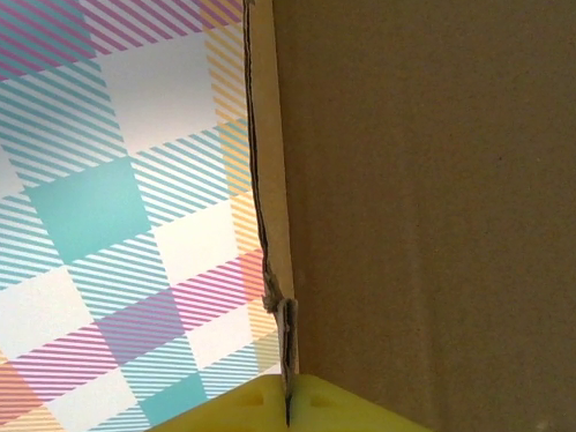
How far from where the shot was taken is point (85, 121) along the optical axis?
14.34 inches

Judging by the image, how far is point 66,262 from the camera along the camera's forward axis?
422mm

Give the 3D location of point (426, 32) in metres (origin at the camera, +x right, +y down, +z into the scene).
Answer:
(0.041, -0.055, 0.137)

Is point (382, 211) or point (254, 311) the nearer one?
point (382, 211)

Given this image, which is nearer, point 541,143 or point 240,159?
point 541,143

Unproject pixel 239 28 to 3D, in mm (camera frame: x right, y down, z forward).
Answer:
(-42, -161, 393)

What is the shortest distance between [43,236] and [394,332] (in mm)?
357

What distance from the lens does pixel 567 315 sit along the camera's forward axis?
13.8 cm

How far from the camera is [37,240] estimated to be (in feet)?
1.29

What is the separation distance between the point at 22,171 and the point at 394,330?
335 mm

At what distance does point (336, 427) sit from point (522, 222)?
0.318ft

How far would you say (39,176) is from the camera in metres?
0.37

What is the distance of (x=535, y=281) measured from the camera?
0.14 m

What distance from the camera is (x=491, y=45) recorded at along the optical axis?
0.14 m

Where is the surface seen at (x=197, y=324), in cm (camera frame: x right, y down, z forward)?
(-11.4, 13.7, 57.0)

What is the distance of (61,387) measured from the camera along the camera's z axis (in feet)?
1.65

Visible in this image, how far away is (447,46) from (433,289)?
7.3cm

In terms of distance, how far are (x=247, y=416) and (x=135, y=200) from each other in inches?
15.11

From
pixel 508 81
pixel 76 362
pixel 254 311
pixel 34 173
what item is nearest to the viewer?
pixel 508 81

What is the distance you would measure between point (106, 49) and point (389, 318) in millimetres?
309

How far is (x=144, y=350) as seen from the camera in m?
0.54

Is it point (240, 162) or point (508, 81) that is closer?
point (508, 81)

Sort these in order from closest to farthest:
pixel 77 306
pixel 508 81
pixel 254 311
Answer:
1. pixel 508 81
2. pixel 77 306
3. pixel 254 311
